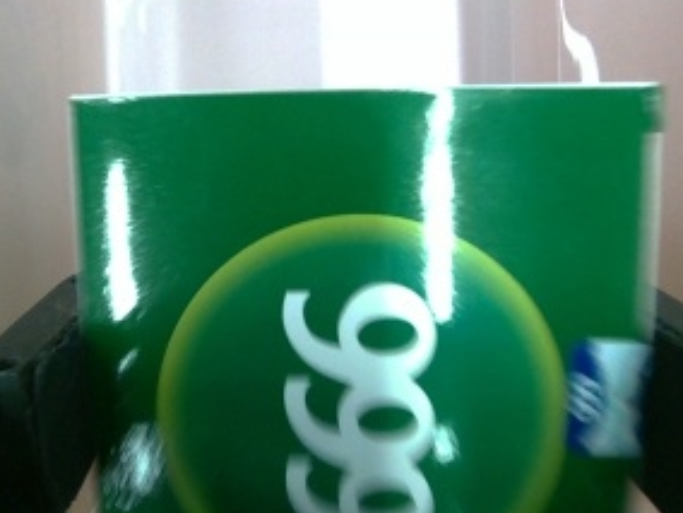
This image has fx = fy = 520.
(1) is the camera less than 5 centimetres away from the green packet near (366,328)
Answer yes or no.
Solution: No
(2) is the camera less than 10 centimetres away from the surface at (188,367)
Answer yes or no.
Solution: Yes
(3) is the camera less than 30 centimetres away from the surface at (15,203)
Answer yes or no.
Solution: Yes
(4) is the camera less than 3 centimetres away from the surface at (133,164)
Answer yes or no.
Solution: No
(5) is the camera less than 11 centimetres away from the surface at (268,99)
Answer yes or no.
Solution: Yes
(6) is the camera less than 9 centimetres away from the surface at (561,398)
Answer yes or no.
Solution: Yes
